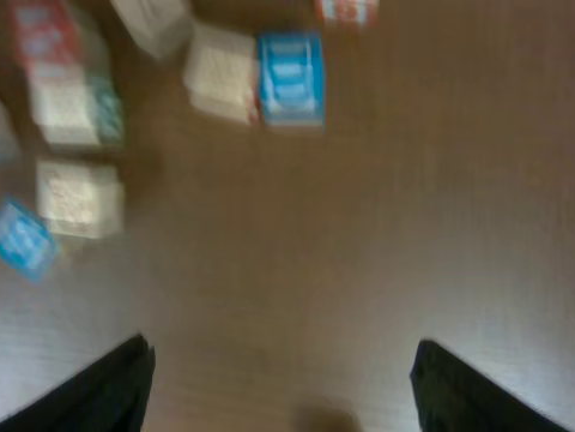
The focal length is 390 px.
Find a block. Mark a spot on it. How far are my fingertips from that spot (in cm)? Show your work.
Where the fingertips would meet: pixel (279, 357), depth ≈ 9.5 cm
Block: pixel (292, 90), depth ≈ 18.8 cm
Ahead = object depth - fingertip depth = 18.8 - 9.5 = 9.3 cm
Right of the fingertips ≈ 0.6 cm
Down from the fingertips ≈ -9.5 cm
Straight-line distance = √(ahead² + right² + down²) = √(9.3² + 0.6² + (-9.5)²) = 13.3 cm
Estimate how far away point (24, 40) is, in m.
0.197
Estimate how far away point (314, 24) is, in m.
0.212
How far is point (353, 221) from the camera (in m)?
0.226
